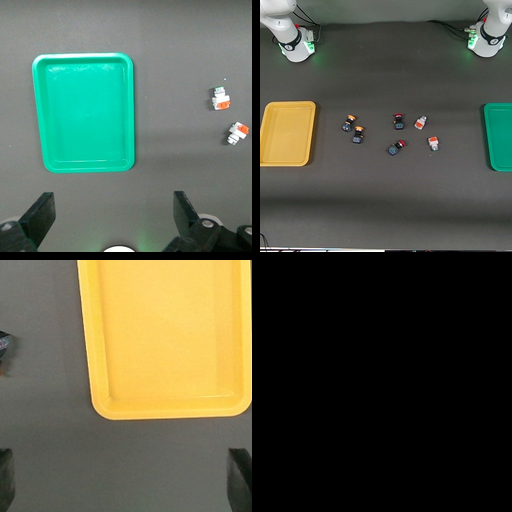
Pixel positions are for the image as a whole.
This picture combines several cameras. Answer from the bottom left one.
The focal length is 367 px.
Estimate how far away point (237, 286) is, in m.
0.57
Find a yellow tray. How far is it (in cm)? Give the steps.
Position in the image: (166, 313)
Endpoints: (82, 315), (251, 310)
Span in pixels = √((251 − 82)² + (315 − 310)²) = 169 px
Physical span ≈ 26.6 cm
Depth = focal length × physical span / span in pixels = 367 × 26.6 / 169 = 57.8 cm
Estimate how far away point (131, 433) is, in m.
0.65
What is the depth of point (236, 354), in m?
0.60
